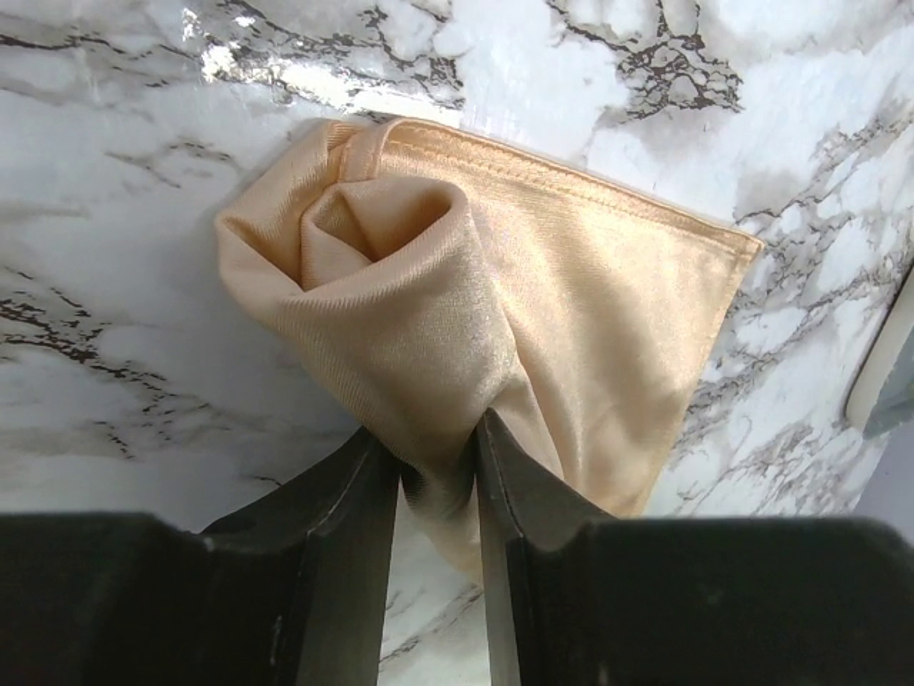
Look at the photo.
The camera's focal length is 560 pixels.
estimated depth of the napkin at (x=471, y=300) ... 120mm
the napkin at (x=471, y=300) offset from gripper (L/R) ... 9mm to the right
